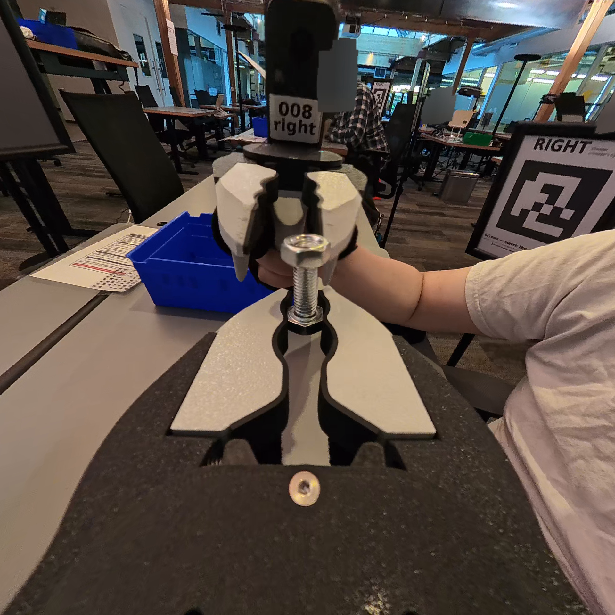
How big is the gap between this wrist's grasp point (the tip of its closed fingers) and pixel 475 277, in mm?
299

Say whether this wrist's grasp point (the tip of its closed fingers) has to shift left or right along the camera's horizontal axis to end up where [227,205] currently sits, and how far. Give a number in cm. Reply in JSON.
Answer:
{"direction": "left", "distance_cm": 3.5}

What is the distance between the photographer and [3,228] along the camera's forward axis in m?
2.13

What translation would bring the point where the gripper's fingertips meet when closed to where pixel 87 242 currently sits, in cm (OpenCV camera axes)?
(-52.0, -14.7, 46.8)

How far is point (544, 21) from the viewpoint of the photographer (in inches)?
159.94

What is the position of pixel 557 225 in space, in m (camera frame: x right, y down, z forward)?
(0.532, -0.174, 0.549)

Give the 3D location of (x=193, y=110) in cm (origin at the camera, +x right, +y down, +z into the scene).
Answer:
(-174.8, -301.8, 395.0)

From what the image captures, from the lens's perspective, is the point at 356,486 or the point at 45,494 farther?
the point at 45,494

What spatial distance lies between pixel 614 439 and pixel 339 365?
310 mm

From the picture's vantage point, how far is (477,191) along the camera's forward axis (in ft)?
13.89

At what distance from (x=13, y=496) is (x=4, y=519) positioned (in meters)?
0.02

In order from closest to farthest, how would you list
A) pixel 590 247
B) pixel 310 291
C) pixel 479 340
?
pixel 310 291 < pixel 590 247 < pixel 479 340

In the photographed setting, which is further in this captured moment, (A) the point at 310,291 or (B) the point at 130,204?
(B) the point at 130,204

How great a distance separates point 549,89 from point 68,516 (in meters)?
7.71

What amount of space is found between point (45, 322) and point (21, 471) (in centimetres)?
24.5

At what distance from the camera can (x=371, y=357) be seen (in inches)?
3.35

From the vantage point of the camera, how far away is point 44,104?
64.9 cm

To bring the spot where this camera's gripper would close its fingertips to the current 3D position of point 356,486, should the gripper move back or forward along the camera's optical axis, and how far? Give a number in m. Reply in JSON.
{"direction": "back", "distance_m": 0.095}

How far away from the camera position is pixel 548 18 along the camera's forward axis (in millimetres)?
4046

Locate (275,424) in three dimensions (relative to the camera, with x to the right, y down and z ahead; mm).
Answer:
(-9, 33, 72)

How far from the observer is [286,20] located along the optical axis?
0.15 m

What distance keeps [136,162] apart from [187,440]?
53.28 inches

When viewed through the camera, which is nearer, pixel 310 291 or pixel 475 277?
pixel 310 291

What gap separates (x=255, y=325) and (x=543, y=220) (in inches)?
29.17

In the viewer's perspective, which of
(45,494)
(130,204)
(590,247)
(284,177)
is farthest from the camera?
(130,204)

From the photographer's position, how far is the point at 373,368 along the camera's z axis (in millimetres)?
81

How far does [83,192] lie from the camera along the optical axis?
116.75 inches
